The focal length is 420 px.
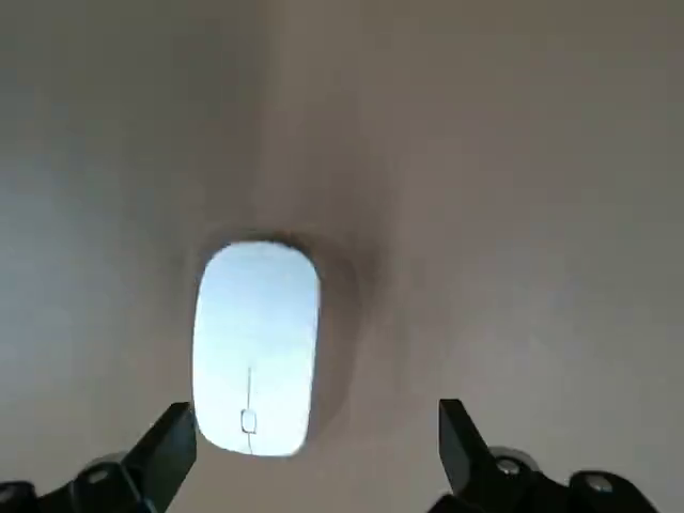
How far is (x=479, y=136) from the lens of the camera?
7.42 inches

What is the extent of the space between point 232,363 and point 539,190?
16.0cm

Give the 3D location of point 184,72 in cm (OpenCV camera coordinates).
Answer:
(-7.4, -8.6, 19.0)

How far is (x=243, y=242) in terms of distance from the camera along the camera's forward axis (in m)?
0.20

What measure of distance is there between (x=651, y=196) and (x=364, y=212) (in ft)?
0.43

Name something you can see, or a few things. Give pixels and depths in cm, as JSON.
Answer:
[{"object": "white oval mouse", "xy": [257, 347], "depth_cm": 18.0}]

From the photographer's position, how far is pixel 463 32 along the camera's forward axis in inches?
7.16

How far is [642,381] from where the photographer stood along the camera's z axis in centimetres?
20.3

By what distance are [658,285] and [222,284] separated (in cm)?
20.3

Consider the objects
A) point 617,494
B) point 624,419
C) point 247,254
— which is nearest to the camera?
point 617,494

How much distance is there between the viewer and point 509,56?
182 mm

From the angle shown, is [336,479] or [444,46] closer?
[444,46]

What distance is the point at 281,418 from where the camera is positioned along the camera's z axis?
0.609 feet

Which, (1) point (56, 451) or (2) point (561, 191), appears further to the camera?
(1) point (56, 451)

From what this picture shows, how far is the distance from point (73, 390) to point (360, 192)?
0.608 ft

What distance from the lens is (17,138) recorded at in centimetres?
19.9

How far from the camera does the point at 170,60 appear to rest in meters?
0.19

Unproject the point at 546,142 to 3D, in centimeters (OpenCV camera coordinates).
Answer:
(9.3, -5.3, 18.7)
